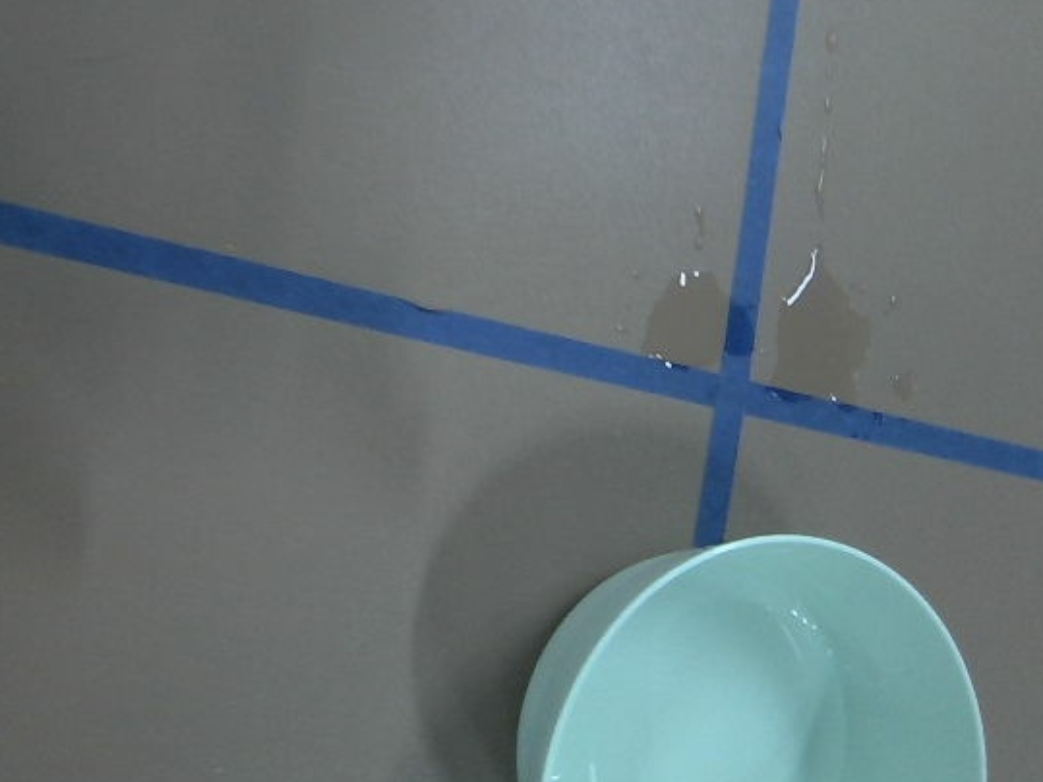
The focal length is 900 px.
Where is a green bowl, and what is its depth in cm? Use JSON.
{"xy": [769, 670], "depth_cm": 25.1}
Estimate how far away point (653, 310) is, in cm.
25.6
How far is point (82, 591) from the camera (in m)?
0.211
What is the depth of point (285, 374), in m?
0.227
